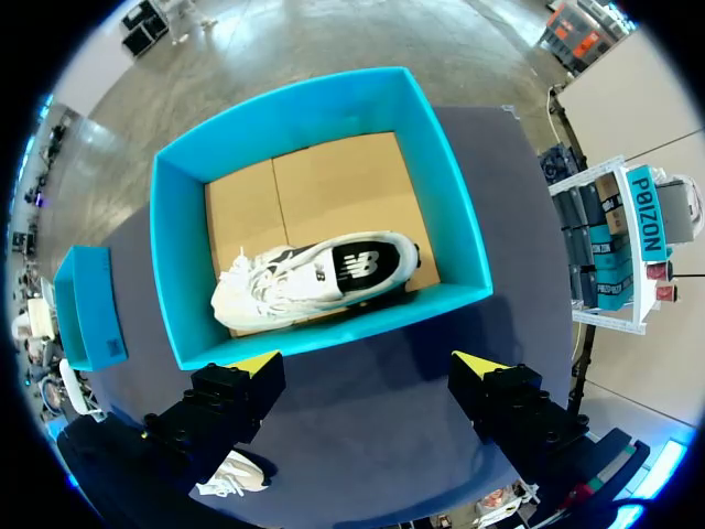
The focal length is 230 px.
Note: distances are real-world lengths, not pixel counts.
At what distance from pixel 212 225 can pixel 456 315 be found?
43.9 centimetres

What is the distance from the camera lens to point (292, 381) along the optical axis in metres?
0.339

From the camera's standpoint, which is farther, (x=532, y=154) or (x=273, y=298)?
(x=532, y=154)

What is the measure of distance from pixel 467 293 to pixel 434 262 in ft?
0.435

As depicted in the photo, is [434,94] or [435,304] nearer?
[435,304]

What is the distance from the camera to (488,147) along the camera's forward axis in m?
0.360

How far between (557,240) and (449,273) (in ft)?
0.992

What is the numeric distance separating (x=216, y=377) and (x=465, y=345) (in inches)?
14.61

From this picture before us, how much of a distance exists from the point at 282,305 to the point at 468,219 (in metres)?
0.216

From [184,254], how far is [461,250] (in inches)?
14.67

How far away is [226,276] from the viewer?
0.249 metres

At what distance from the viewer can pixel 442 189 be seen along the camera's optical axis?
0.821 ft

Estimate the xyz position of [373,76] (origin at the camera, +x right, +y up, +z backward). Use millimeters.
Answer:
(7, 244, -216)

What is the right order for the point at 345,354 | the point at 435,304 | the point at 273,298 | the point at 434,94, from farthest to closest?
the point at 434,94, the point at 345,354, the point at 273,298, the point at 435,304

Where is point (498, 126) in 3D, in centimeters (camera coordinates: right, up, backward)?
(27.6, 30.7, -36.3)

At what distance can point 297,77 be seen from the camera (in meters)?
1.056

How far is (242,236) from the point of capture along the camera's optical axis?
1.095 ft

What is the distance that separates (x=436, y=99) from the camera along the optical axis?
1103mm

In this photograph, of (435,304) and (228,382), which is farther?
(435,304)

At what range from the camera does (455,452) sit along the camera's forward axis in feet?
1.145

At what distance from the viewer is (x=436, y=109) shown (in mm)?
358

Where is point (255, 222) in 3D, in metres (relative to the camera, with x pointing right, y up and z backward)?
(-0.181, 0.078, -0.335)

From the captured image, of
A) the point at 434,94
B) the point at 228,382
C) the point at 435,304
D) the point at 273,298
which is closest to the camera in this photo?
the point at 228,382
